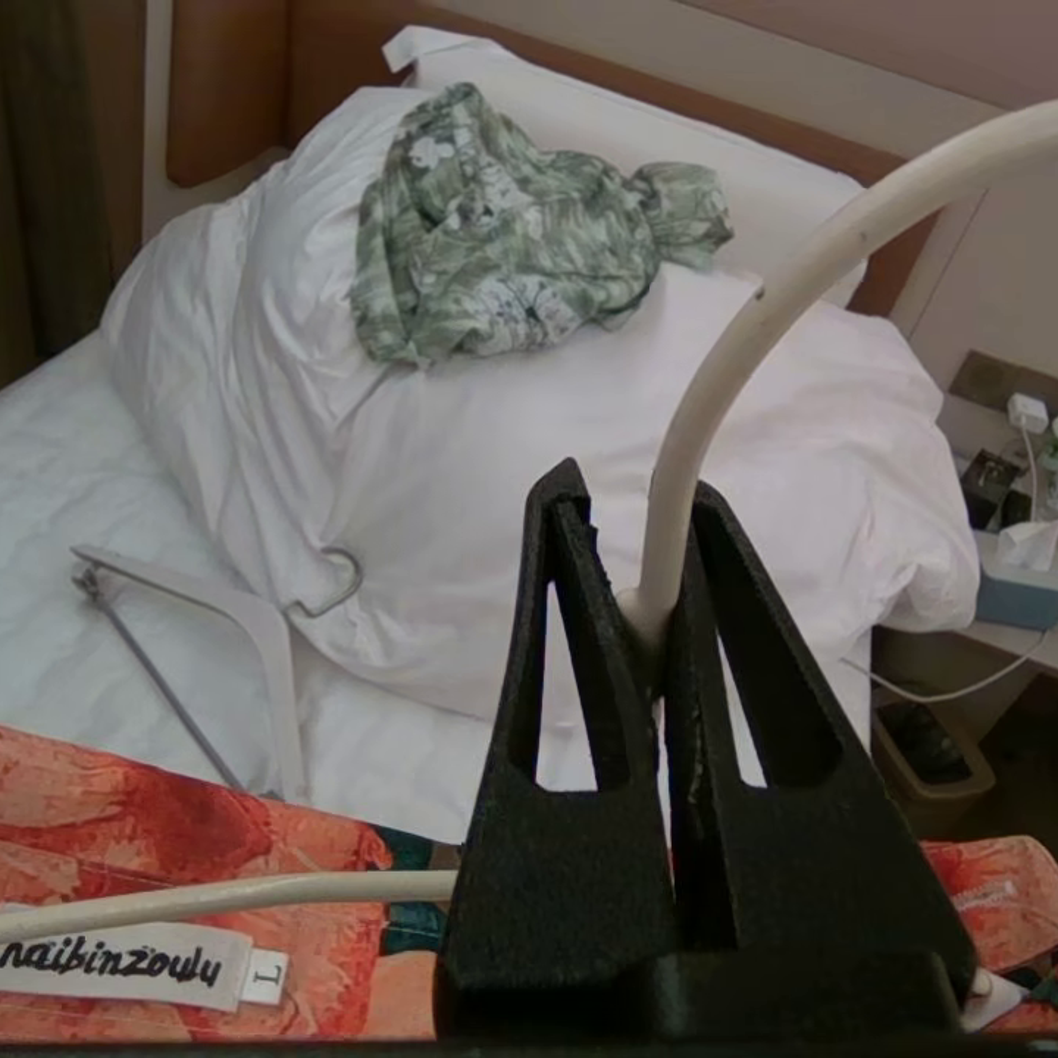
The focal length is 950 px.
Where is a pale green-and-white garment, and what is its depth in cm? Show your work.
Location: (497, 221)
Opposite edges: (362, 201), (640, 300)
Size in the image = sqrt((640 - 362)**2 + (300 - 201)**2) = 295 px
Real size ~ 30.6 cm
Distance = focal length * real size / size in the image = 950 * 30.6 / 295 = 98.5 cm
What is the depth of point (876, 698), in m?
1.573
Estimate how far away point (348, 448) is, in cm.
98.5
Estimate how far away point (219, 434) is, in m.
1.079
